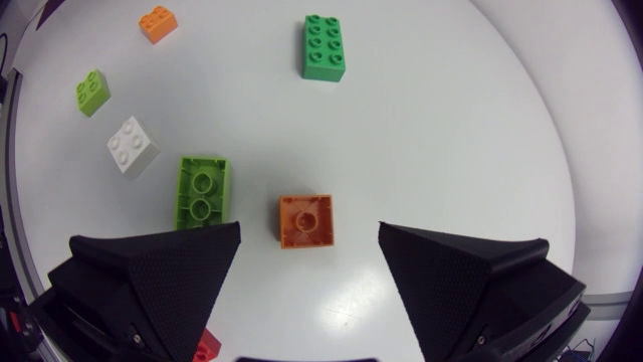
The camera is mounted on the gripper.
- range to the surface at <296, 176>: 6.3 in.
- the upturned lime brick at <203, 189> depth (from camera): 5.3 in.
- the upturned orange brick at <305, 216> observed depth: 5.3 in.
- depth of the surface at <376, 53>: 7.9 in.
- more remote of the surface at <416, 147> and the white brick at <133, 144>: The surface at <416, 147>.
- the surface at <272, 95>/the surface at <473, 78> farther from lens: The surface at <473, 78>.
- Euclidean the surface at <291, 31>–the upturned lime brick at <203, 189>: 6.3 in.
